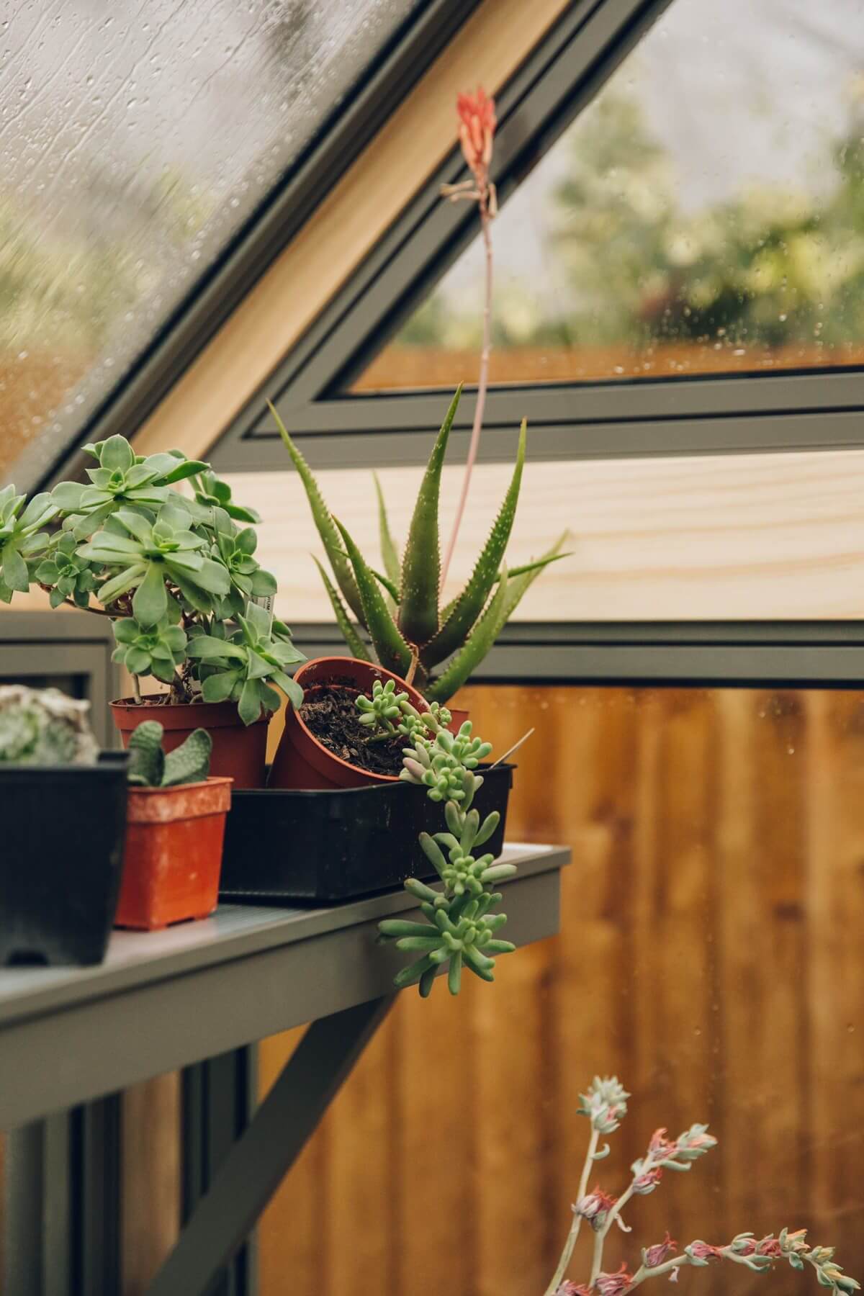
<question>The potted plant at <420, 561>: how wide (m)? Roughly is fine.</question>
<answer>0.18 meters</answer>
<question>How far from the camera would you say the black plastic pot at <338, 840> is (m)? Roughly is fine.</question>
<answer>1.19 meters</answer>
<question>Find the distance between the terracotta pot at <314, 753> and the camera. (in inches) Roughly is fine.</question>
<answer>49 inches</answer>
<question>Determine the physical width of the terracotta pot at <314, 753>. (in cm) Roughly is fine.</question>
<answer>9 centimeters</answer>
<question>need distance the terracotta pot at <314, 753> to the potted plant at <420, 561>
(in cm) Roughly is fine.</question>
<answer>22 centimeters</answer>
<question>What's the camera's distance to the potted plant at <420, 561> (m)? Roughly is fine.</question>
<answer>1.40 meters</answer>
